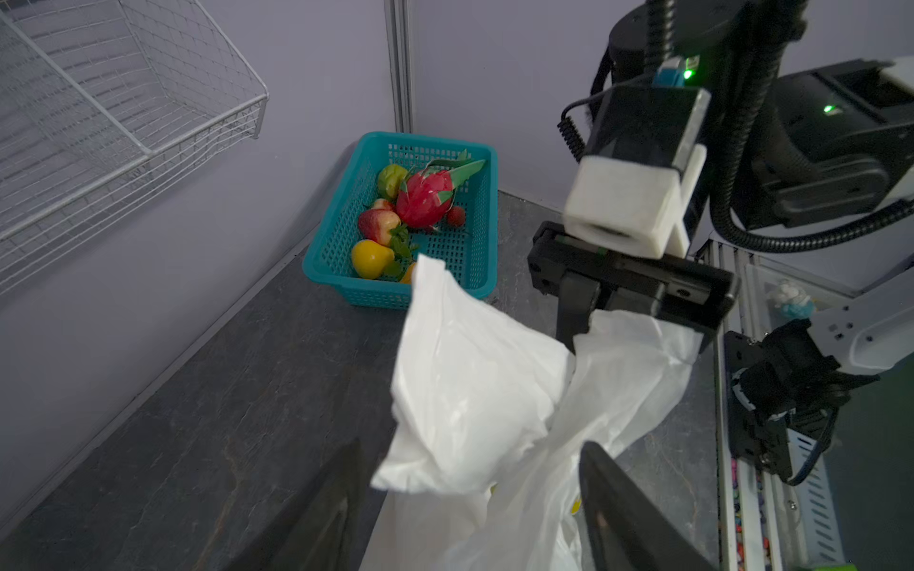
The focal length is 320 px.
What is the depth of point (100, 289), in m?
0.363
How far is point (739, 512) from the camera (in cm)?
39.9
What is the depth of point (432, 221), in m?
0.585
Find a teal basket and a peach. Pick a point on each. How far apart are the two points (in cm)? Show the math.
Teal basket: pixel (341, 248), depth ≈ 50.9 cm
Peach: pixel (379, 225), depth ≈ 53.2 cm
Offset in the image plane ≈ 6.6 cm
Depth offset = 53.2 − 50.9 = 2.3 cm
Distance = √(offset in the image plane² + depth offset²) = √(6.6² + 2.3²) = 7.0 cm
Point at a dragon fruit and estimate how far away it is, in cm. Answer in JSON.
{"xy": [425, 198], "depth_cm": 55.6}
